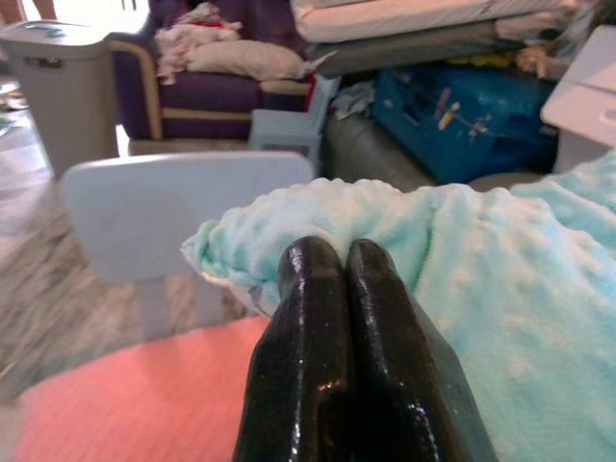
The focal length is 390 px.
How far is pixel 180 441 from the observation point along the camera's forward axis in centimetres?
52.7

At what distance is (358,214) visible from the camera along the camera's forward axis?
0.392 feet

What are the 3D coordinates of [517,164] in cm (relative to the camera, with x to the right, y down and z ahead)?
(49.5, -16.4, 94.0)

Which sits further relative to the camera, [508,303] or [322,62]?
[322,62]

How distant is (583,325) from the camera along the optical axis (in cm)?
9.2

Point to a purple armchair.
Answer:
[192, 91]

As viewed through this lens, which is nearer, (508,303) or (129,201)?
(508,303)

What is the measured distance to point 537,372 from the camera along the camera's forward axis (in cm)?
8.7

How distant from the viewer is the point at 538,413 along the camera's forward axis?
3.24 inches

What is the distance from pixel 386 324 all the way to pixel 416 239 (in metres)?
0.063

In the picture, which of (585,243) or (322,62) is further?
(322,62)

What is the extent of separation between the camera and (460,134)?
0.979 m

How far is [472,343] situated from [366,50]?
3.481ft

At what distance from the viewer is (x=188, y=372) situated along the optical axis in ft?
1.995

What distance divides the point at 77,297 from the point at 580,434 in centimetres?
135.5

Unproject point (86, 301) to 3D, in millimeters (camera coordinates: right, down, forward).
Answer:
(-683, 211, 1179)

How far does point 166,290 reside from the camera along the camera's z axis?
66.2 cm

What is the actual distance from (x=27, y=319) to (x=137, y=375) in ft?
2.407
